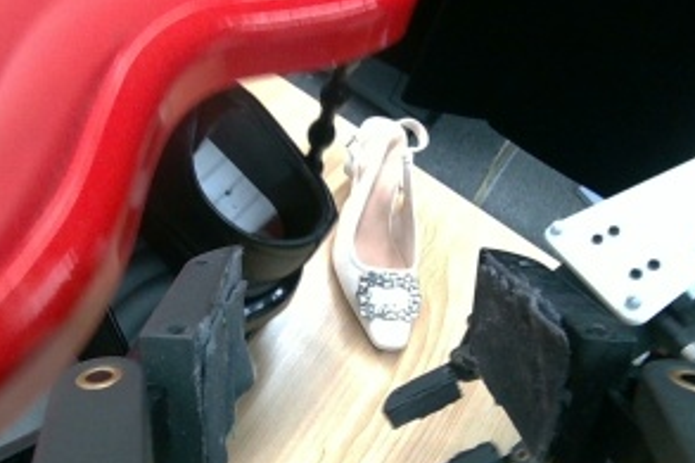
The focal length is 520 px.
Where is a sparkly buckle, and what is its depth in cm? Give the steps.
Position in the image: (387, 288)
Endpoints: (356, 295), (418, 295)
Size in pixels = 418 - 356 = 62 px
Physical size: about 5.5 cm
Depth = focal length * physical size / size in pixels = 520 * 5.5 / 62 = 46.1 cm
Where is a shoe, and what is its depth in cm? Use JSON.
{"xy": [375, 257], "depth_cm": 48.4}
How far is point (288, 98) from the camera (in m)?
0.603
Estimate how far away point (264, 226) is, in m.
0.322
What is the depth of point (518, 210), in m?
1.583
